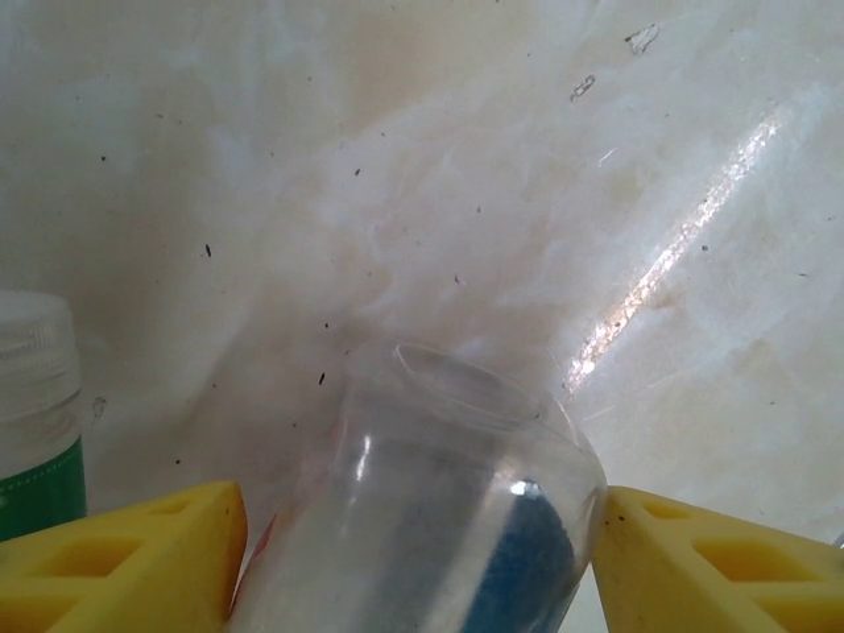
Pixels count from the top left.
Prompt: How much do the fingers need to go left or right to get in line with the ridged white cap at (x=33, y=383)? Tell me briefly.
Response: For the ridged white cap at (x=33, y=383): 6.7 centimetres to the left.

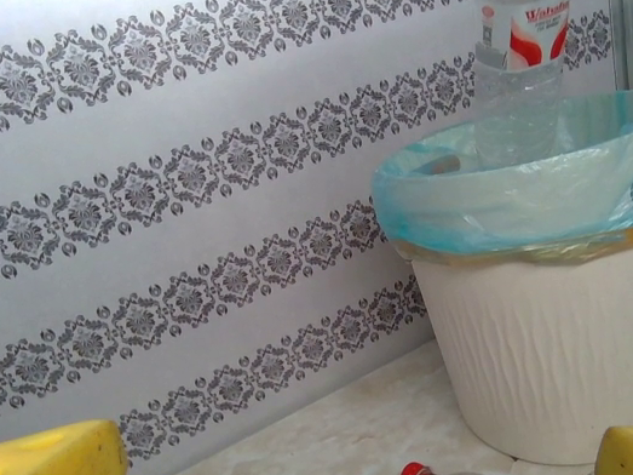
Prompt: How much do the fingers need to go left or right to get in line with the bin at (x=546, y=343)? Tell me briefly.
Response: For the bin at (x=546, y=343): 15.2 centimetres to the right.

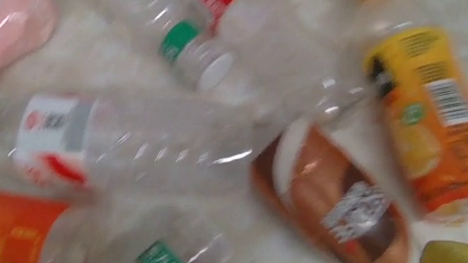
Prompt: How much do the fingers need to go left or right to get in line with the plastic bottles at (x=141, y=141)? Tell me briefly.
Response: For the plastic bottles at (x=141, y=141): 4.1 centimetres to the left.

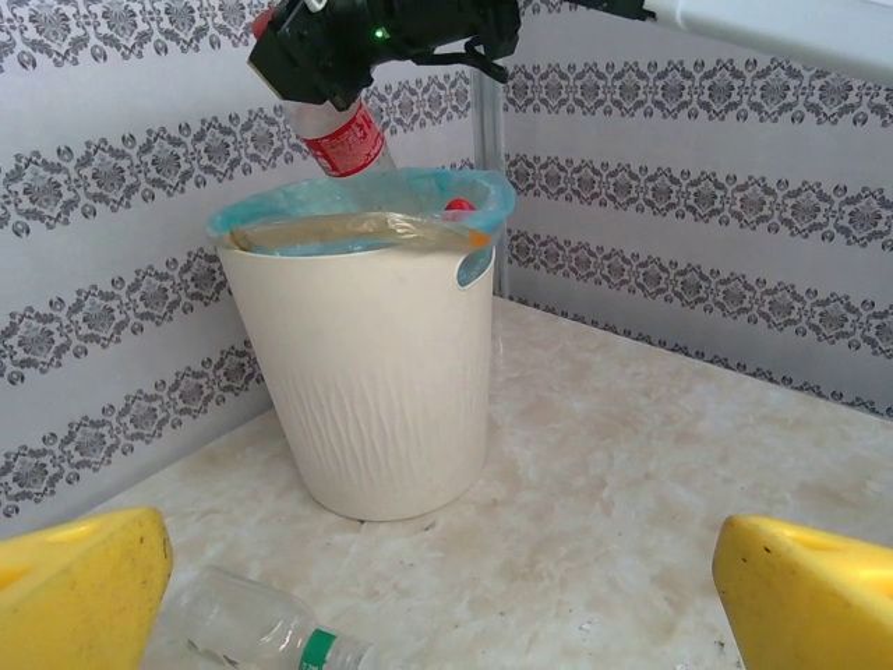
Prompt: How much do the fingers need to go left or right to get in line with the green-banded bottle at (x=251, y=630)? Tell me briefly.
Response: For the green-banded bottle at (x=251, y=630): 14.8 centimetres to the left.

